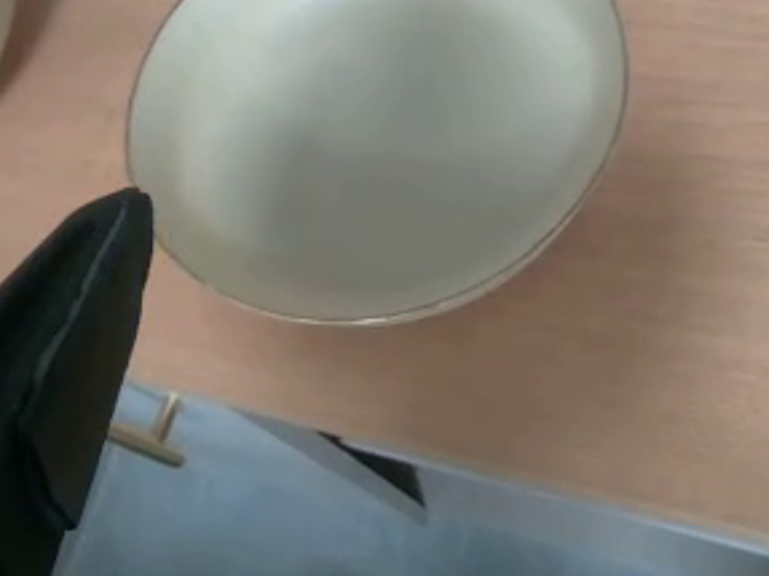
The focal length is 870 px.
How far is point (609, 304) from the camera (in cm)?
23.1
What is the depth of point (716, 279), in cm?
22.6
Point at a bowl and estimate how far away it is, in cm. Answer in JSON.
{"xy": [379, 100], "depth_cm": 26.7}
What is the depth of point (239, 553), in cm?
100.3
